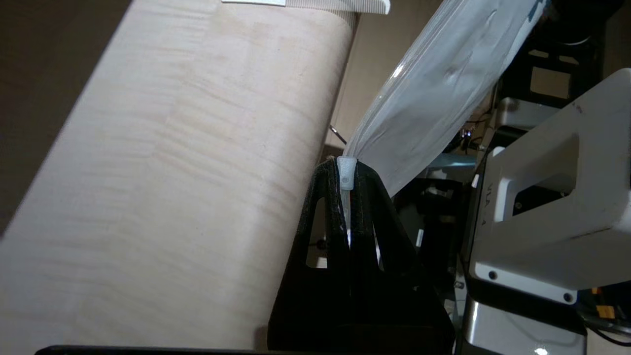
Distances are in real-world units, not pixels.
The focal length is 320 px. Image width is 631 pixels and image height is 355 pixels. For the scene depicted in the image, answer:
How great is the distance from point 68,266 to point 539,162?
46.6cm

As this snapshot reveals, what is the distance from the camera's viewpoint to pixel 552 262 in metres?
0.336

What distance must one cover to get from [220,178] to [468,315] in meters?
0.360

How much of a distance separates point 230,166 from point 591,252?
32.0cm

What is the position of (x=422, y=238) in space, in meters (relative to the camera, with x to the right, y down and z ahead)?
(0.263, 0.138, 0.800)

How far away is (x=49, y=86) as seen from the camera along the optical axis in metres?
0.282

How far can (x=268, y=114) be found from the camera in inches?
11.07

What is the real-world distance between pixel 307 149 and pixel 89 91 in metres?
0.201

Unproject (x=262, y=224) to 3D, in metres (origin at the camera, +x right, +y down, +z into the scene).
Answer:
(-0.043, 0.033, 0.257)

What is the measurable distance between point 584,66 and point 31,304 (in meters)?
0.760

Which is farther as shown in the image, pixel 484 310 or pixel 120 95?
pixel 484 310

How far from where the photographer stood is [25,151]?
26.5cm

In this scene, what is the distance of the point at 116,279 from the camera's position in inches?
9.42

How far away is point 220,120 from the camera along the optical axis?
27.8cm

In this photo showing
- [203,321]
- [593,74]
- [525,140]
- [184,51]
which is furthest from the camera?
[593,74]

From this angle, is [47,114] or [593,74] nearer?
[47,114]

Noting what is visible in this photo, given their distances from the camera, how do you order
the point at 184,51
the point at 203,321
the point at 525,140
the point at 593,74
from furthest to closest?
the point at 593,74 → the point at 525,140 → the point at 184,51 → the point at 203,321

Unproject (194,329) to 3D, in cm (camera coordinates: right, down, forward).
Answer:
(-8.9, 10.6, 23.2)

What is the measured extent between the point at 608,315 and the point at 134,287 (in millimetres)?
520

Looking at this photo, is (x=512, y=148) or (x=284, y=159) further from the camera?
(x=512, y=148)

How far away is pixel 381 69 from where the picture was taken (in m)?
1.183

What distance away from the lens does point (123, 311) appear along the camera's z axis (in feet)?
0.766

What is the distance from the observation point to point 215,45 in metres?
0.299
